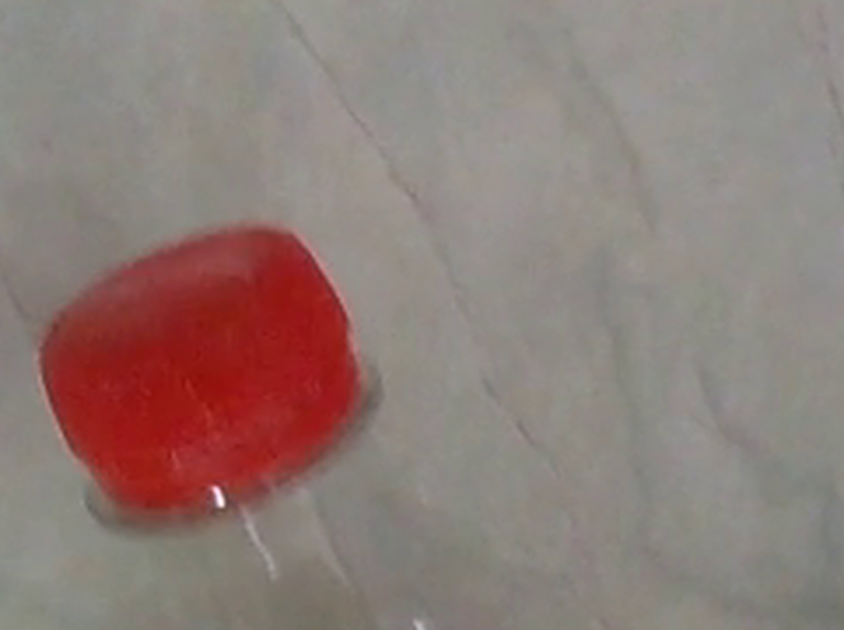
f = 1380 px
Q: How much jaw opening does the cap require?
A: 2.9 centimeters
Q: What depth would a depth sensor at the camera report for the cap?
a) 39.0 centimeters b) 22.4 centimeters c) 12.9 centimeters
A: c
